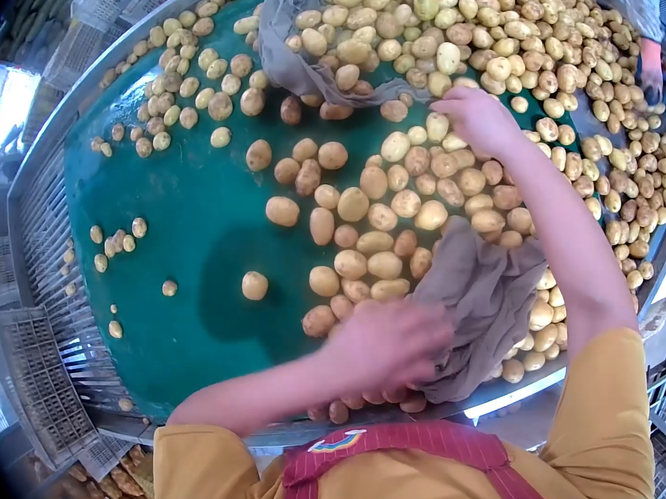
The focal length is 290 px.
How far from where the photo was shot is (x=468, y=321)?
1.200ft

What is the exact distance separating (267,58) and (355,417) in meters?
0.646

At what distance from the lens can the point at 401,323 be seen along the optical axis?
303 mm

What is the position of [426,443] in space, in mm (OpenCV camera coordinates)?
(102, 237, 279)

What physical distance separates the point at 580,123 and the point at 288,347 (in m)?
0.712

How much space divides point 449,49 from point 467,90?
0.082 m

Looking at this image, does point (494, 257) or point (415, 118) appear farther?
point (415, 118)

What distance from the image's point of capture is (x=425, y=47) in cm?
34.8

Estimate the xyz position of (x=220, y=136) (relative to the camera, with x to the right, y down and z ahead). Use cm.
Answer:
(-20.4, -19.2, 45.5)

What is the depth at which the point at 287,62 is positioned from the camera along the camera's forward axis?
1.258 ft

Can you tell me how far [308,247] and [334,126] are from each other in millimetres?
205

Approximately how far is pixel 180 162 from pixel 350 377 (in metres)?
0.495

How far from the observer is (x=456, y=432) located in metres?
0.289

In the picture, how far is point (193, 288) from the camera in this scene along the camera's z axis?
1.732 ft

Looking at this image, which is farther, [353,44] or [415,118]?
[415,118]

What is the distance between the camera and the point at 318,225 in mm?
437

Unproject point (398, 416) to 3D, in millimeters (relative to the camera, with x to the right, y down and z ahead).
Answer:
(104, 297, 440)

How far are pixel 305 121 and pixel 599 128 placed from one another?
22.95 inches

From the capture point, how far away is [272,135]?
46.7 centimetres

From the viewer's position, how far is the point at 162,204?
1.719ft
